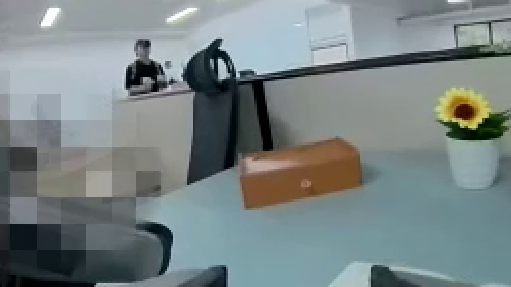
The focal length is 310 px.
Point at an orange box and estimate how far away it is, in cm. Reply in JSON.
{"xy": [304, 171], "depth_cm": 59.1}
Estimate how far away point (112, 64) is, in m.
4.937
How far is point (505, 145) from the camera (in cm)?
64.8
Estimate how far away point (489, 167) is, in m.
0.498
